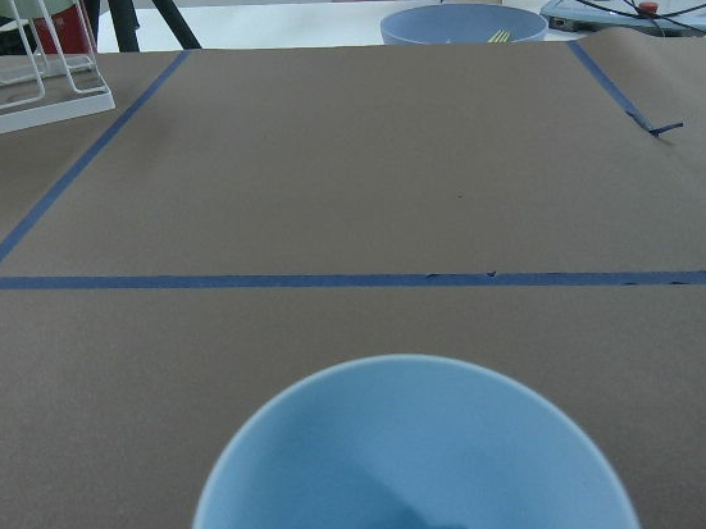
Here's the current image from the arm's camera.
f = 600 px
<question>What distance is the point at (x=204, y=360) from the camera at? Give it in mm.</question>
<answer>261</answer>
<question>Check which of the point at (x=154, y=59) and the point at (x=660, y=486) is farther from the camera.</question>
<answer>point at (x=154, y=59)</answer>
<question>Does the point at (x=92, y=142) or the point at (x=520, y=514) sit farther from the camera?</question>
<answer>point at (x=92, y=142)</answer>
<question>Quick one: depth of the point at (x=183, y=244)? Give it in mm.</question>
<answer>337</answer>
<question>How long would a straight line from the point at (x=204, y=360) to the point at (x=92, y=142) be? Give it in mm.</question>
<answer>271</answer>
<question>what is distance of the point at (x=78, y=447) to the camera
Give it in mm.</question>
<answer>228</answer>
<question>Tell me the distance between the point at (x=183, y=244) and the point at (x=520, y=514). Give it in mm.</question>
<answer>253</answer>
